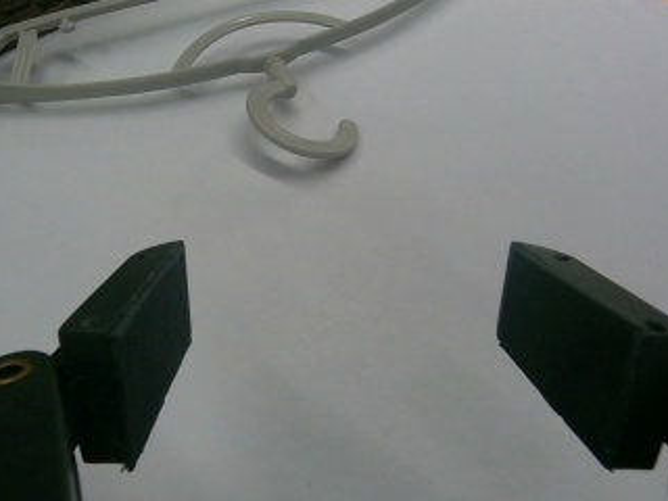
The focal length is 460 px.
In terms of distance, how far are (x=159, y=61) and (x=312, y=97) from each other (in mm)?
115

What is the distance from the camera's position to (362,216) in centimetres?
23.1

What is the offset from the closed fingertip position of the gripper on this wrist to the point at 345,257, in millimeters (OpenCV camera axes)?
(4, -3, 105)

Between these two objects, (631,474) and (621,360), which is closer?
(621,360)

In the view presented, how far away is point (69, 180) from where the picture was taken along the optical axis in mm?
244

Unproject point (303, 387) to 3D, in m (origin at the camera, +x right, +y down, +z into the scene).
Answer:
(-0.012, 0.055, 0.183)

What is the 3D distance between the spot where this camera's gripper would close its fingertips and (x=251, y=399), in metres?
0.09

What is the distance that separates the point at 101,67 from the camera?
0.30 m

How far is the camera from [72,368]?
6.6 cm

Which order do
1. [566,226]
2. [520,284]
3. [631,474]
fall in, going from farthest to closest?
[566,226], [631,474], [520,284]

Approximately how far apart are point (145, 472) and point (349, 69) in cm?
25.4

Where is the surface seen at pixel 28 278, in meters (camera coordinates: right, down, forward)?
(-0.148, 0.014, 0.209)

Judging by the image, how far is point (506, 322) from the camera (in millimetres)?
106

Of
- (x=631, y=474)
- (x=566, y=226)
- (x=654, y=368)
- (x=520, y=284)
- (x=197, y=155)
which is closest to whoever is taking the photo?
(x=654, y=368)

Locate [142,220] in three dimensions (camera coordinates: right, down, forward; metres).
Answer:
(-0.099, -0.016, 0.229)

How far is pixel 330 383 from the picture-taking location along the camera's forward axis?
184 millimetres

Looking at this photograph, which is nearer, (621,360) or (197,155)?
(621,360)

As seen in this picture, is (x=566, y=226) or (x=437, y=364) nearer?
(x=437, y=364)

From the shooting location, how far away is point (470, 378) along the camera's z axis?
0.610 feet

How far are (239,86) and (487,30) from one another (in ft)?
0.58

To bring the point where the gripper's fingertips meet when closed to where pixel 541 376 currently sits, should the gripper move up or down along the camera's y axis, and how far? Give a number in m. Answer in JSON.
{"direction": "down", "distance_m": 0.019}

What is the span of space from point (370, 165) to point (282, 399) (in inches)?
5.24

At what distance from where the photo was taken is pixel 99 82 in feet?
0.90

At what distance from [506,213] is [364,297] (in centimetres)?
8.6

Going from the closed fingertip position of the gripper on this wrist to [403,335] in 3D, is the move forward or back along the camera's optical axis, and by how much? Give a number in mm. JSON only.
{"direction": "forward", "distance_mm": 83}

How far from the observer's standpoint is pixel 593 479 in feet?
0.55
